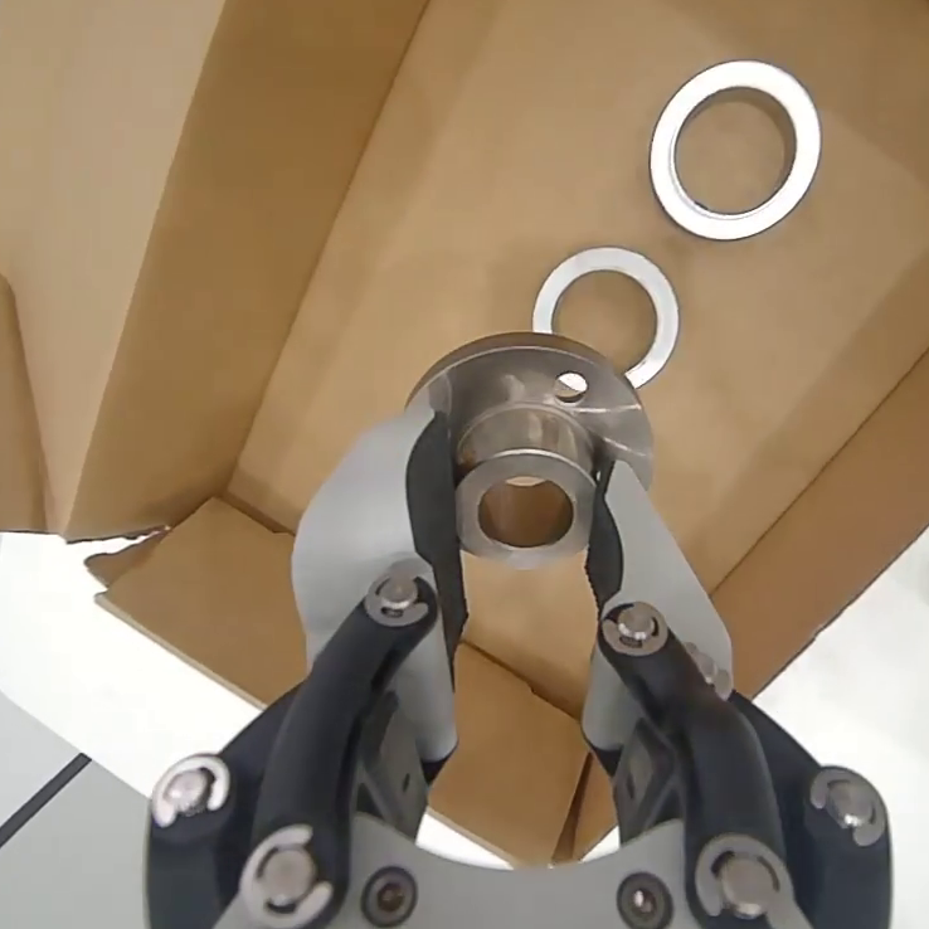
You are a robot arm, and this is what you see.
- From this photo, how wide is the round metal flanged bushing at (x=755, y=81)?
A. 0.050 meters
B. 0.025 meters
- A. 0.050 meters
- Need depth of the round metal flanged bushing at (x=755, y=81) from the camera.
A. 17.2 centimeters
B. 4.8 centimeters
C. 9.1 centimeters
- A. 17.2 centimeters
